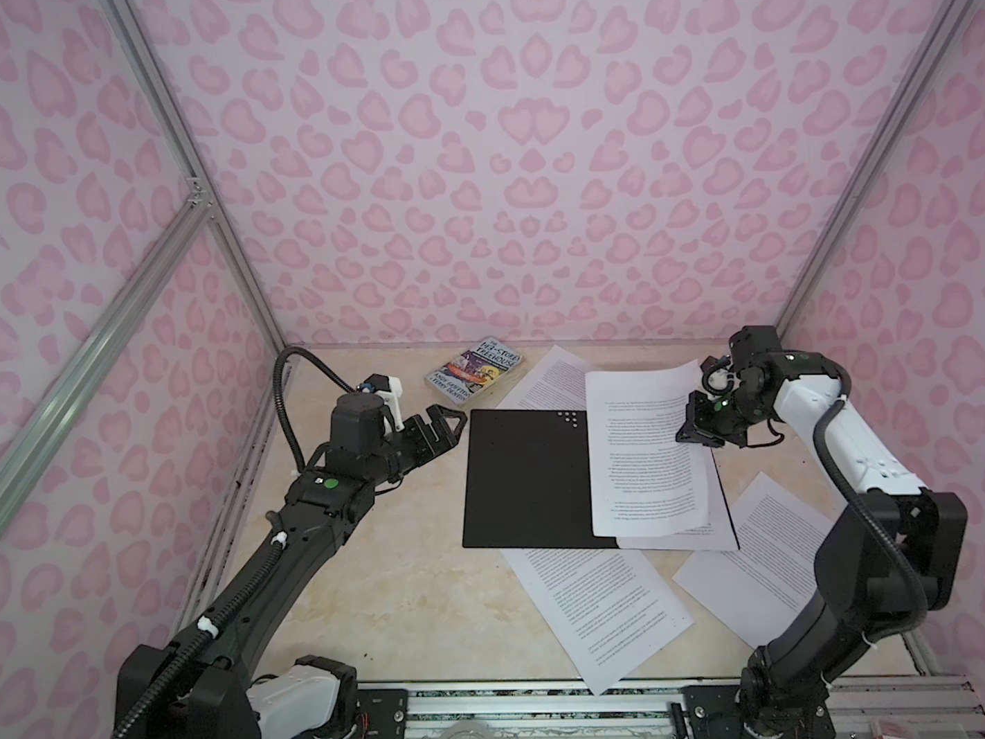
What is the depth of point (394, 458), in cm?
68.9
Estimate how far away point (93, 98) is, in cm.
72.3
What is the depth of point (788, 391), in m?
0.611
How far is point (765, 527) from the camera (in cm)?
93.8
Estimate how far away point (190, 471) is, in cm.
93.8
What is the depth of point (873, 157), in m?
0.899
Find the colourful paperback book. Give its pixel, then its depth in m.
(477, 368), 1.159 m
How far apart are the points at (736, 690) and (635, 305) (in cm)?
76.7
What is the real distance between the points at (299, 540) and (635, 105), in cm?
84.2
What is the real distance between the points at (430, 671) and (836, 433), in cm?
65.2
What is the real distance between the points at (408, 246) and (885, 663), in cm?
109.8
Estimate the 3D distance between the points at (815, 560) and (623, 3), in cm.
79.7
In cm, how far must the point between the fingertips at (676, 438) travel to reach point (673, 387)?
10.3
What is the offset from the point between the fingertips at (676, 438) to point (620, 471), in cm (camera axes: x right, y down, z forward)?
-9.5, 5.7, 0.1
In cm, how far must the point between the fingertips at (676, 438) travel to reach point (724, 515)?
20.2
